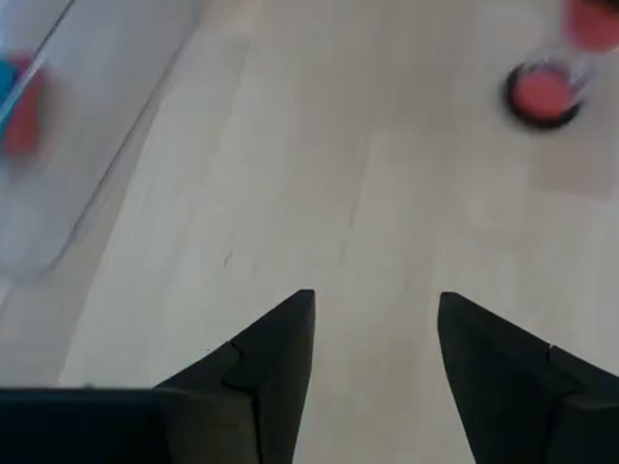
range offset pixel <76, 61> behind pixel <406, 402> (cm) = 8.9
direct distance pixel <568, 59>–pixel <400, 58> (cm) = 9.8
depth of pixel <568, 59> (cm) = 22.5
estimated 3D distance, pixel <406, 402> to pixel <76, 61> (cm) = 30.7
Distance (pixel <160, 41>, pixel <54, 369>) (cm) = 21.8
